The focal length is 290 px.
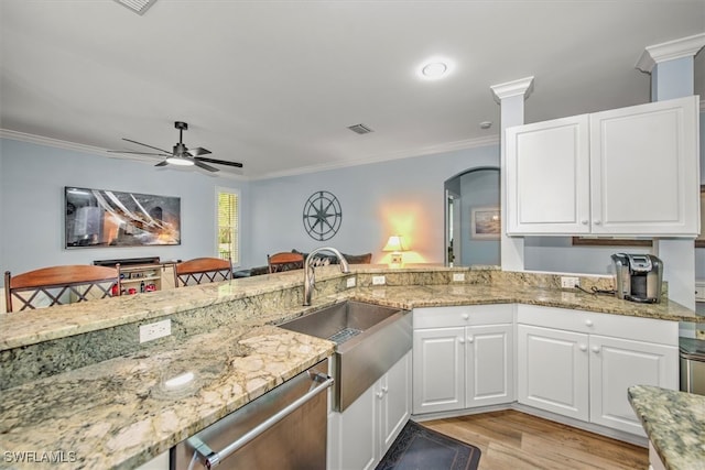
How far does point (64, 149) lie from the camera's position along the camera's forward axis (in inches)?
169

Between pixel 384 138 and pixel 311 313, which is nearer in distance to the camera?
pixel 311 313

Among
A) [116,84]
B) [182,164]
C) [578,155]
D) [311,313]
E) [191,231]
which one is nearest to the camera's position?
[311,313]

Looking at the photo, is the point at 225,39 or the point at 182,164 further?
the point at 182,164

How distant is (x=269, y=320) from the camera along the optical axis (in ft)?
5.17

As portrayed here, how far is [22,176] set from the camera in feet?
13.0

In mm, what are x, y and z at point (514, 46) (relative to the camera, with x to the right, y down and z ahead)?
(1154, -1337, 2074)

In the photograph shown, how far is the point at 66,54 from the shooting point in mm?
2162

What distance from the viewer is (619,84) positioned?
8.52 ft

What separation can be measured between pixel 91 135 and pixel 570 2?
5.31m

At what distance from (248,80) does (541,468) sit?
348cm

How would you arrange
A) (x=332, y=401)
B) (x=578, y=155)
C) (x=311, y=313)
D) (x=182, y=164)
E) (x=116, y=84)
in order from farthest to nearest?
(x=182, y=164) > (x=116, y=84) > (x=578, y=155) > (x=311, y=313) > (x=332, y=401)

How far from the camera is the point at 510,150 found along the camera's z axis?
95.9 inches

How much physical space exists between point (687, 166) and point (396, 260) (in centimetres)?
336

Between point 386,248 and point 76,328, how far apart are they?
399 cm

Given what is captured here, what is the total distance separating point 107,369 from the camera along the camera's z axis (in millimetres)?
1023

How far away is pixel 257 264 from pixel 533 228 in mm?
6028

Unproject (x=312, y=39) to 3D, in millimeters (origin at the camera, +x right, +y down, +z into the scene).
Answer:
(-275, -1340, 1996)

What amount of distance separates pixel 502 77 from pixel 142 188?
562cm

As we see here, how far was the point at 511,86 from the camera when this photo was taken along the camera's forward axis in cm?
256

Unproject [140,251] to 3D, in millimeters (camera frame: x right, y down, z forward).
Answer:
(-3663, 285, 5047)

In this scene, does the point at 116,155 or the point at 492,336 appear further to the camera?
the point at 116,155

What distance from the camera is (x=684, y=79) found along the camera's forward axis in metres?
2.02
